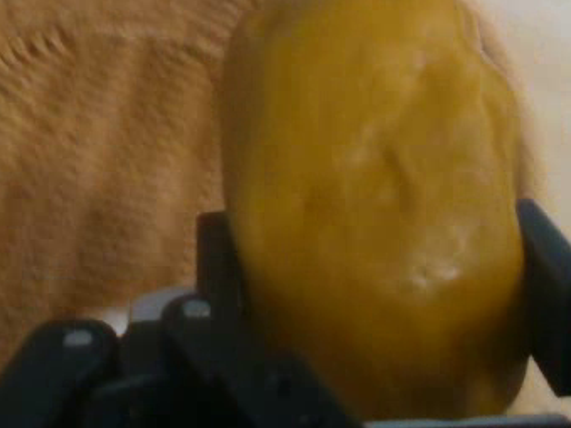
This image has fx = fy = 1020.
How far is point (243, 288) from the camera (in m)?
0.161
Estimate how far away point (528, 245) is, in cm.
16.0
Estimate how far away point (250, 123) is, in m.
0.167
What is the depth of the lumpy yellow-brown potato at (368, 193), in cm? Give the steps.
Actual size ≈ 4.6 cm
Edges: (225, 198), (518, 189)
Size in the image = √((518 − 225)² + (198 − 189)²) = 293 px
Distance from the camera = focal length × actual size ÷ size in the image = 1020 × 4.6 ÷ 293 = 16.0 cm
